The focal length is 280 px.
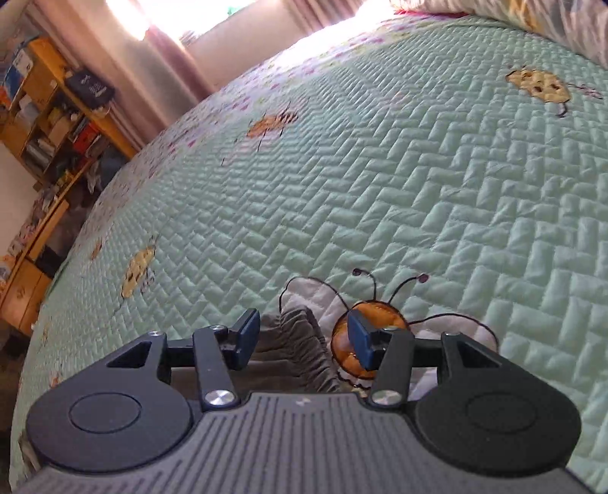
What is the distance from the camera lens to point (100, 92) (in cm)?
146.7

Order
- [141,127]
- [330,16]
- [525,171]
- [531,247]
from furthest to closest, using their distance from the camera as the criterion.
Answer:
1. [141,127]
2. [330,16]
3. [525,171]
4. [531,247]

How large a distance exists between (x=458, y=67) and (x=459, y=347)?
1.208 feet

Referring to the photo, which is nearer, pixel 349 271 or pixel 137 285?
pixel 349 271

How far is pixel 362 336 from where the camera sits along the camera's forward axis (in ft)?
0.327

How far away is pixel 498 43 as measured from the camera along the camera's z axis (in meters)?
0.276

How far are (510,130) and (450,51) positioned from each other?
0.254 m

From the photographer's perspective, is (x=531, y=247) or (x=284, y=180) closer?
(x=531, y=247)

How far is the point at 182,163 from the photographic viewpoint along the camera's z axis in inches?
22.60

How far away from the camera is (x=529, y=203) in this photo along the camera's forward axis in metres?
0.137

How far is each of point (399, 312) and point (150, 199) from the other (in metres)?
0.562

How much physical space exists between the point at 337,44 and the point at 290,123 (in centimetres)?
51.2

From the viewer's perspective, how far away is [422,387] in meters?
0.101

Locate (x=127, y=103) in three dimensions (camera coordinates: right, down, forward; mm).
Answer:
(-1357, -1115, 1661)

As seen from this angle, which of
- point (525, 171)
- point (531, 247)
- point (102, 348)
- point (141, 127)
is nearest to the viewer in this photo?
point (531, 247)

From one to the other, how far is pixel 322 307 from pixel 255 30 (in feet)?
7.207

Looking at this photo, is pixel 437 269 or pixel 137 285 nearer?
pixel 437 269

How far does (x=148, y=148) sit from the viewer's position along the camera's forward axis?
119.7 cm

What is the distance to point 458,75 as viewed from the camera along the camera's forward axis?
0.862ft

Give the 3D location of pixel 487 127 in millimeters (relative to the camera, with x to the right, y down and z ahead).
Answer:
(159, -104, 191)

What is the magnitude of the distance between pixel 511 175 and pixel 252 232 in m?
0.221

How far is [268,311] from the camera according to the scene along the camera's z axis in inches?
7.55

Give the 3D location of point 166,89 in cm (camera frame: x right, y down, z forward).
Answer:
(-102.2, -117.2, 168.3)
